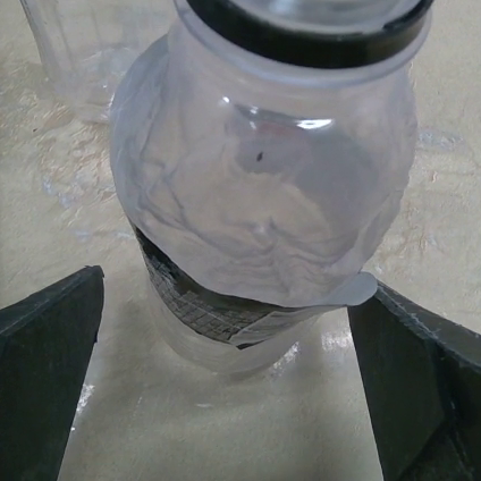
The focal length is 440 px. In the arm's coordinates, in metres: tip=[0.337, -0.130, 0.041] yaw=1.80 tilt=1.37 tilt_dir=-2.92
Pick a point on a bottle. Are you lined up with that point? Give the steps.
Bottle: at (264, 120)
Spot straight below the gripper: (222, 311)
Error right in the picture ≈ 0.004 m
Error up in the picture ≈ -0.013 m (measured parallel to the ground, though from here the point appears above the landing spot)
Picture right, in the arm's axes = (cos(yaw), sin(yaw)) = (cos(1.80), sin(1.80)) = (-0.227, 0.974)
Picture up, in the arm's axes = (-sin(yaw), cos(yaw)) = (-0.974, -0.227)
Move = error right · picture right + error up · picture up = 0.004 · (-0.227, 0.974) + (-0.013) · (-0.974, -0.227) = (0.012, 0.007) m
Goal = tip + move = (0.337, -0.130) + (0.012, 0.007) = (0.349, -0.123) m
Distance to move = √(0.012² + 0.007²) = 0.014 m
Lined up (within 0.02 m)? 0.014 < 0.02, so yes
